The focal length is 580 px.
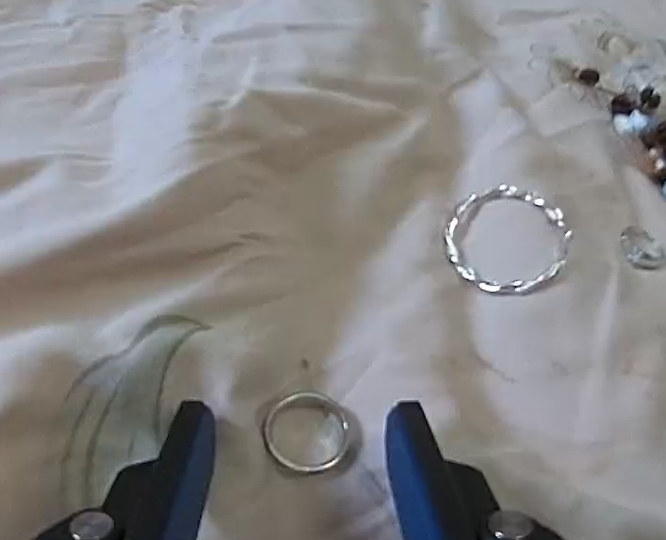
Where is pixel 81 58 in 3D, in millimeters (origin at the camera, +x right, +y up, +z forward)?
(-94, 80, 193)

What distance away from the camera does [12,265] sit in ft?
0.399

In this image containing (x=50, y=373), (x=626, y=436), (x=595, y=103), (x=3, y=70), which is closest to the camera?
(x=50, y=373)

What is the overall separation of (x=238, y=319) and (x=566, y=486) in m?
0.092

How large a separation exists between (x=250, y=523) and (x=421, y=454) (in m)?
0.042

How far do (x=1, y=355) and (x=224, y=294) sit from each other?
55 millimetres

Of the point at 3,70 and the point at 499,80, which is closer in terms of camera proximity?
the point at 3,70

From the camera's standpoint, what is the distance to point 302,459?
126 millimetres

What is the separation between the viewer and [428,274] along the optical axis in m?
0.166

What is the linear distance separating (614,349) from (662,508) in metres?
0.050

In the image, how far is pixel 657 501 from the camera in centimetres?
12.9

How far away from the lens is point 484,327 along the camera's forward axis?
0.517ft

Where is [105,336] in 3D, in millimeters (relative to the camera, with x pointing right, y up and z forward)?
(-51, -15, 121)

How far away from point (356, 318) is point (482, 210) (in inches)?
2.37

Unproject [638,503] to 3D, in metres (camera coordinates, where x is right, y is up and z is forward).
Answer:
(0.081, -0.061, 0.128)

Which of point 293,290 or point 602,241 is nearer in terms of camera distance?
point 293,290

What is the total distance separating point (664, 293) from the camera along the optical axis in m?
0.176

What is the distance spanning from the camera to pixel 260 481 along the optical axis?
119mm

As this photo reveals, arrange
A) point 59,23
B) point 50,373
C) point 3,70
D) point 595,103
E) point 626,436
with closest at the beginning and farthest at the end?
point 50,373
point 626,436
point 3,70
point 59,23
point 595,103

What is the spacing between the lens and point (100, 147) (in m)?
0.154

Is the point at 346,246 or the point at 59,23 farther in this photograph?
the point at 59,23

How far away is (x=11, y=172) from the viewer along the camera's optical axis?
5.76 inches

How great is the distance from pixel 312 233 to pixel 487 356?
59mm
